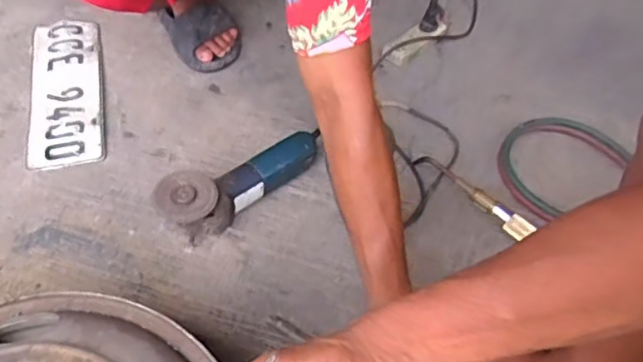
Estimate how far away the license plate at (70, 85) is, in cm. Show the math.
Edges: (64, 19), (64, 168)
Actual size ≈ 28.2 cm
Size in the image = 168 − 19 = 149 px
Focal length ≈ 590 px
Distance from the camera = focal length × actual size / size in the image = 590 × 28.2 / 149 = 111.7 cm
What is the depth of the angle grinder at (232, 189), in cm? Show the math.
Edges: (155, 209), (318, 154)
Actual size ≈ 26.3 cm
Size in the image = √((318 − 155)² + (209 − 154)²) = 172 px
Distance from the camera = focal length × actual size / size in the image = 590 × 26.3 / 172 = 90.2 cm
